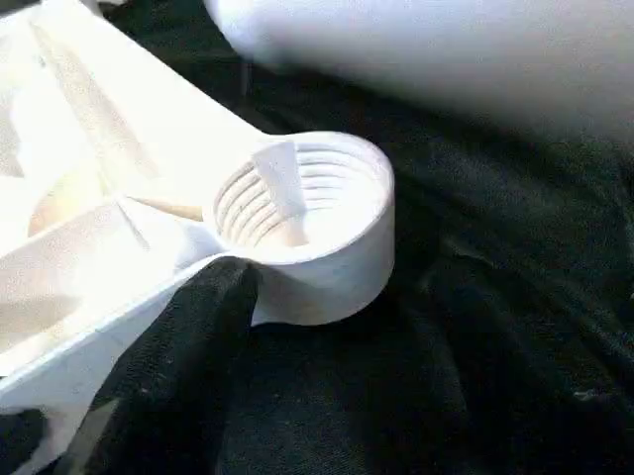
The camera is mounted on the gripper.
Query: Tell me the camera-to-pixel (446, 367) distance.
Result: ~140mm
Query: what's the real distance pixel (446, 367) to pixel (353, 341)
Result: ~35mm
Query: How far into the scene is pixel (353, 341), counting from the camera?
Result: ~154mm
